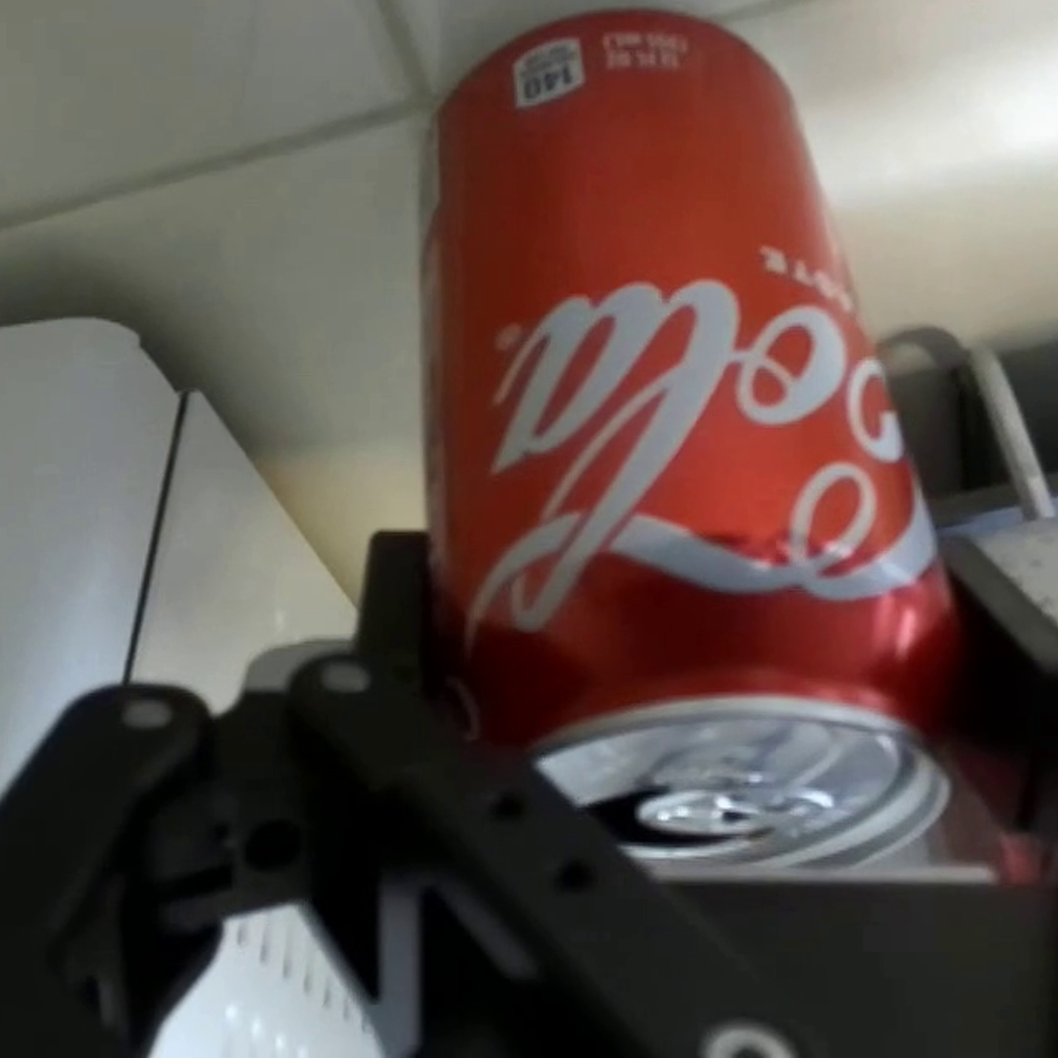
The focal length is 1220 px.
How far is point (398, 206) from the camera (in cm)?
22.5
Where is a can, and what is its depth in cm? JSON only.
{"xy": [692, 607], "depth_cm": 12.6}
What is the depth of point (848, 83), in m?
0.203
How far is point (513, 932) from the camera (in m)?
0.082
